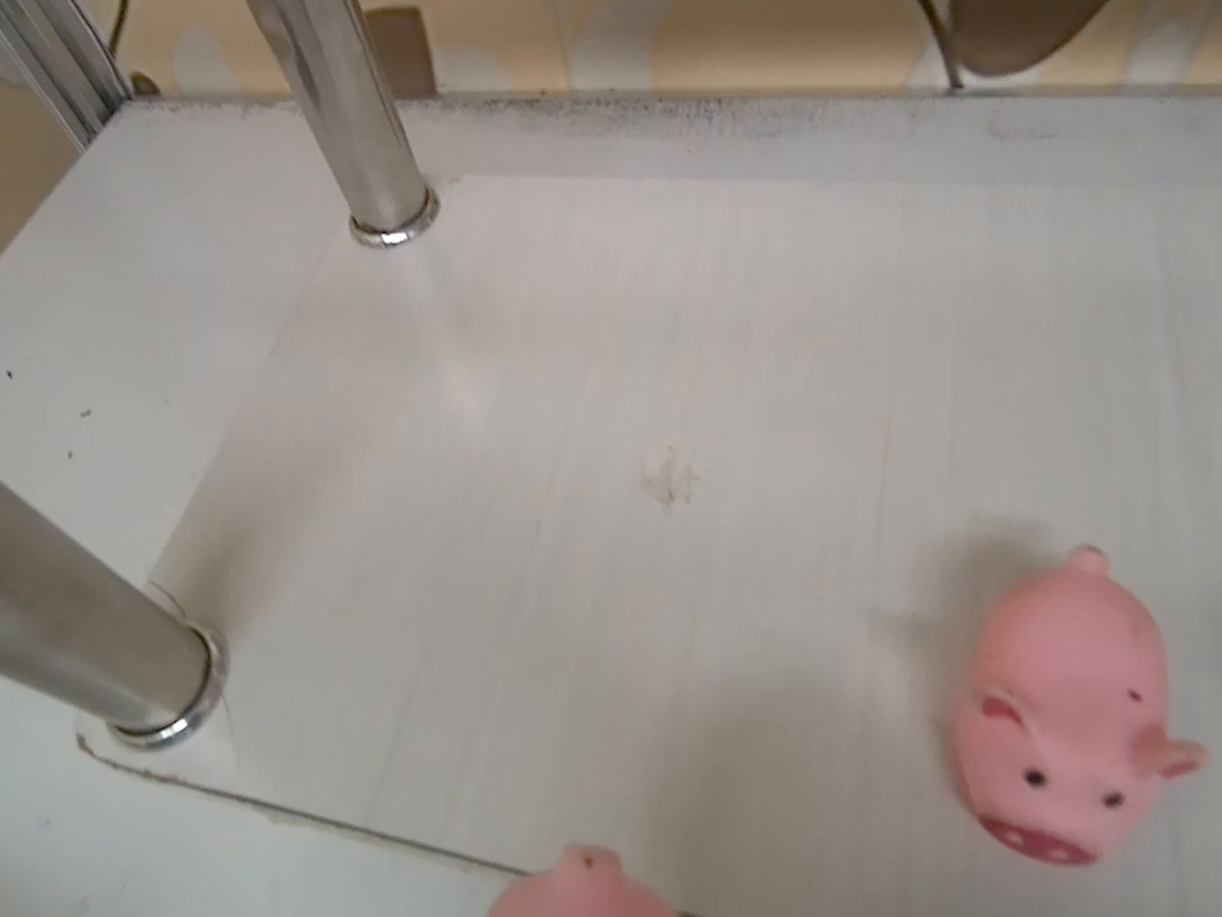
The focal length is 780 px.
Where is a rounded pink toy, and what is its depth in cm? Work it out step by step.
Position in the image: (1065, 746)
Edges: (964, 793), (1161, 642)
Size in the image = sqrt((1161 - 964)**2 + (793 - 642)**2) = 248 px
Actual size ~ 4.4 cm
Distance = focal length * actual size / size in the image = 780 * 4.4 / 248 = 13.8 cm
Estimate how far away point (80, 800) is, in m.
0.259
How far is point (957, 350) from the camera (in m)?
0.206
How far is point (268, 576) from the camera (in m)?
0.208
